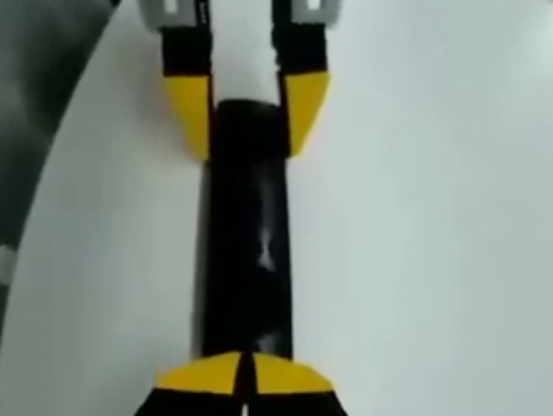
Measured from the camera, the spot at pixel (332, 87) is 22.0 cm away.
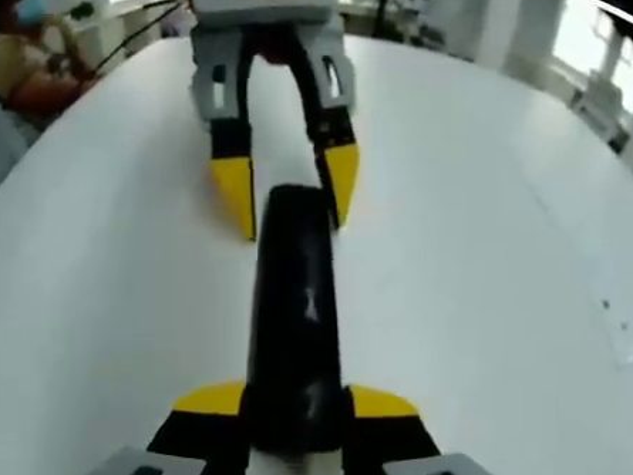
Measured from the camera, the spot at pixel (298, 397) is 10.2 cm away.
